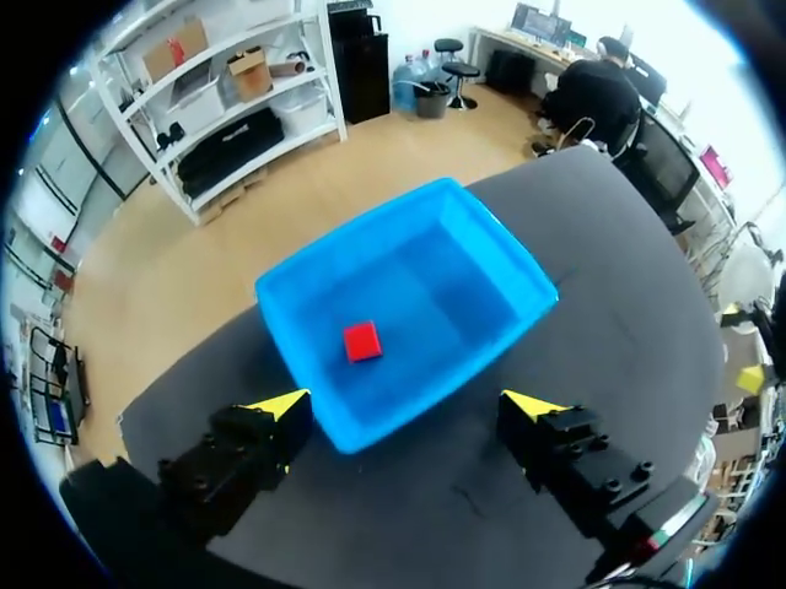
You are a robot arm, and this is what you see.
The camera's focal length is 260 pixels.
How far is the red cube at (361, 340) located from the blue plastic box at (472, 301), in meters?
roughly 0.126 m
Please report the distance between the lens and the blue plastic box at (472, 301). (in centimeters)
roughly 27.3 cm
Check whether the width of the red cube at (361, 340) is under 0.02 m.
nope
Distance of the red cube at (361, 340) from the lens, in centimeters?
roughly 22.5 cm
